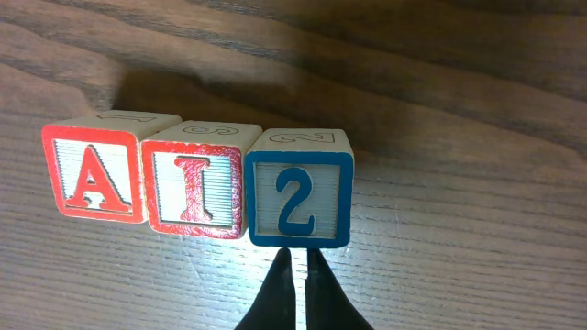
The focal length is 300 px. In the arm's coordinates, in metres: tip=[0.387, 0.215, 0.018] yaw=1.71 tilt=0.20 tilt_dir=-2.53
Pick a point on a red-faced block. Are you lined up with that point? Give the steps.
Red-faced block: pixel (194, 152)
Where the gripper would land: (296, 232)
Gap right in the image ≈ -0.026 m
Gap up in the image ≈ 0.040 m
Image right, in the arm's axes = (cos(yaw), sin(yaw)) = (cos(1.71), sin(1.71)) = (-0.139, 0.990)
Image up, in the arm's axes = (-sin(yaw), cos(yaw)) = (-0.990, -0.139)
Move = gap right × image right + gap up × image up = -0.026 × (-0.139, 0.990) + 0.040 × (-0.990, -0.139) = (-0.036, -0.031) m
New position = tip + move = (0.387, 0.215) + (-0.036, -0.031) = (0.351, 0.184) m
Length of the move = √((-0.036)² + (-0.031)²) = 0.048 m
Lined up (within 0.02 m)? 0.048 ≥ 0.02, so no
